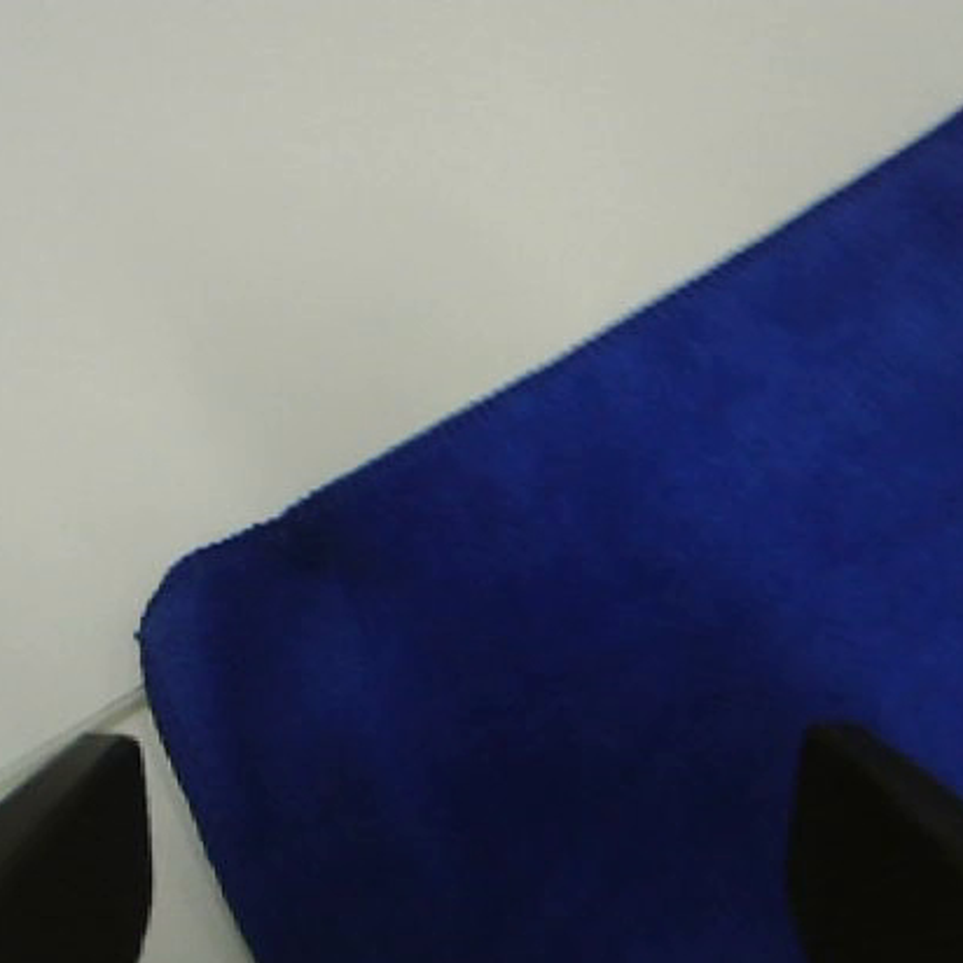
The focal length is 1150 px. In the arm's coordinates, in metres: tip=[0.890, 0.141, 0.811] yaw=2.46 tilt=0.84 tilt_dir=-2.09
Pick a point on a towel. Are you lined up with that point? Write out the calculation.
Towel: at (704, 702)
Where the gripper would land if lowered straight down: (540, 922)
Offset right in the picture ≈ 0.030 m
Offset up in the picture ≈ 0.037 m
Picture right, in the arm's axes = (cos(yaw), sin(yaw)) = (cos(2.46), sin(2.46)) = (-0.777, 0.630)
Picture up, in the arm's axes = (-sin(yaw), cos(yaw)) = (-0.630, -0.777)
Move = offset right × picture right + offset up × picture up = 0.030 × (-0.777, 0.630) + 0.037 × (-0.630, -0.777) = (-0.047, -0.010) m
Target = tip + move = (0.890, 0.141) + (-0.047, -0.010) = (0.843, 0.131) m
Distance to move = √((-0.047)² + (-0.010)²) = 0.048 m
Lined up (within 0.02 m)? 0.048 ≥ 0.02, so no
